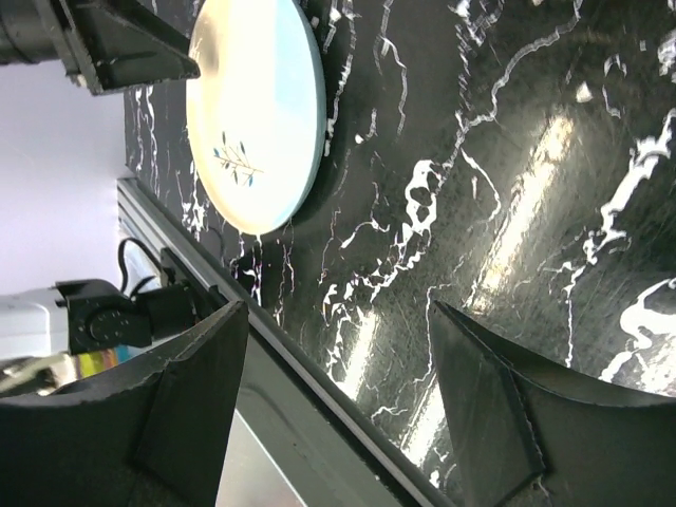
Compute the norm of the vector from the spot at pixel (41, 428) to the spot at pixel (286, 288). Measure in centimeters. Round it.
33

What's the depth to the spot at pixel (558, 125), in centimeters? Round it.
19

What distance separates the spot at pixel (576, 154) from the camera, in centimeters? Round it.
18

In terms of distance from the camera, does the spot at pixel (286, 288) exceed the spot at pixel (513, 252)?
yes

